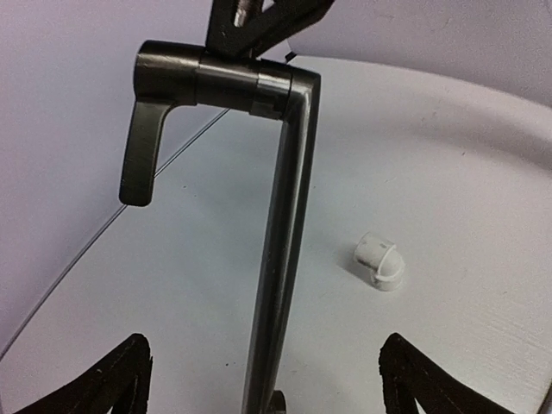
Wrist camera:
1. Compare the depth of the surface at (36, 136) and the surface at (206, 336); which is closer to the camera? Reply in plain English.
The closer one is the surface at (206, 336).
2. What's the range from the camera to the surface at (27, 101)? Reply in plain English.
Estimated at 385 mm.
3. What depth would a depth sensor at the camera report for the surface at (196, 169)? Reply in plain English.
543 mm.
4. How far off is the surface at (104, 373) from whoever took this picture? Reply in plain English.
Maybe 67 mm.
5. Which one is closer to the lens, the surface at (128, 164) or the surface at (215, 363), in this image? Reply in plain English.
Going with the surface at (128, 164).
